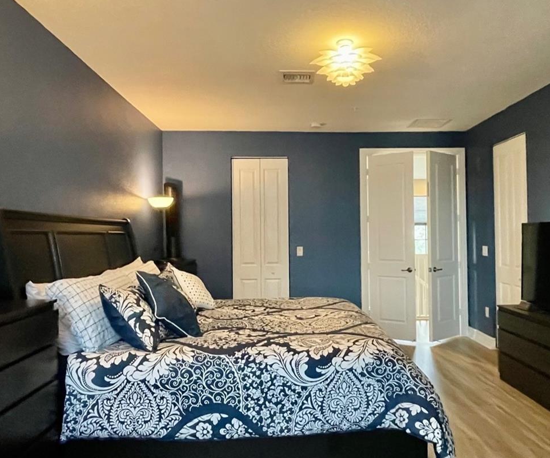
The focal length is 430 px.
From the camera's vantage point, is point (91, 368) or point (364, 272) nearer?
point (91, 368)

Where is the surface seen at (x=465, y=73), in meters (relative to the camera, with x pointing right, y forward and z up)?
(1.50, 3.60, 1.23)

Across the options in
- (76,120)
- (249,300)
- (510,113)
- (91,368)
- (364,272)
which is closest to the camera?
(91,368)

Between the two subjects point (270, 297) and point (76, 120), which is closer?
point (76, 120)

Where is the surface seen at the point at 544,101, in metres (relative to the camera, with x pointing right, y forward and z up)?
(2.36, 4.06, 1.12)

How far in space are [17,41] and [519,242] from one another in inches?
182

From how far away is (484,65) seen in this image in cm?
344

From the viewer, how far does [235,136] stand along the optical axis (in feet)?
17.5

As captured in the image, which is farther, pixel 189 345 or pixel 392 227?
pixel 392 227

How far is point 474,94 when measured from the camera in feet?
13.6

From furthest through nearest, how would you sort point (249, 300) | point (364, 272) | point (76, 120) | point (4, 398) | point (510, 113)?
point (364, 272)
point (510, 113)
point (249, 300)
point (76, 120)
point (4, 398)

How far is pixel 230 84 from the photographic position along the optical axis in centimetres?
361

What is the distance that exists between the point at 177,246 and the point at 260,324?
2439 millimetres

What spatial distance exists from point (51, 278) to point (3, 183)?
58 cm

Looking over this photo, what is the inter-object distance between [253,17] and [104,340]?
1.98 m

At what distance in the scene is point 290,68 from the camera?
131 inches

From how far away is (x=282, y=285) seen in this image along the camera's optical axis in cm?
540

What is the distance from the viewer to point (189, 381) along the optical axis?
6.44ft

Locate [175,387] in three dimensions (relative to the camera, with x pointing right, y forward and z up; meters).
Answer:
(-0.47, 1.95, -0.74)

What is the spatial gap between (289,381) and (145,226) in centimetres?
289

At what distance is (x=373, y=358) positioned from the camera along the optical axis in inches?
82.7

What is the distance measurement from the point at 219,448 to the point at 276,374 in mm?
483

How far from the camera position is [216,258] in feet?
17.5
